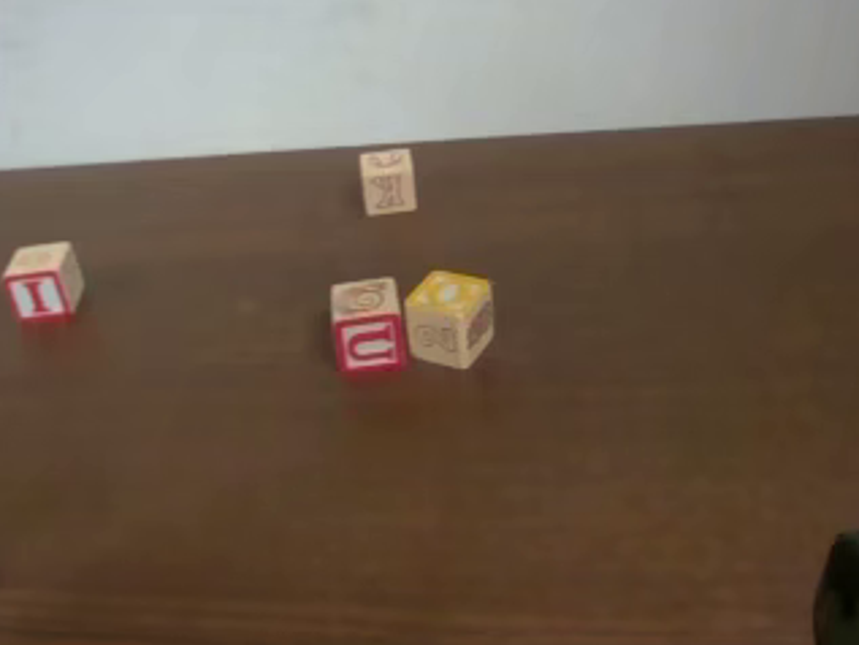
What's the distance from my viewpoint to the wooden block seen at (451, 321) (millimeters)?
388 millimeters

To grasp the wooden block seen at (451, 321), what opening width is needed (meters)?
0.038 meters

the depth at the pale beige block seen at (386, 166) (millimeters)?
528 millimeters

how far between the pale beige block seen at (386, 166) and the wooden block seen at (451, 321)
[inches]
6.5 inches

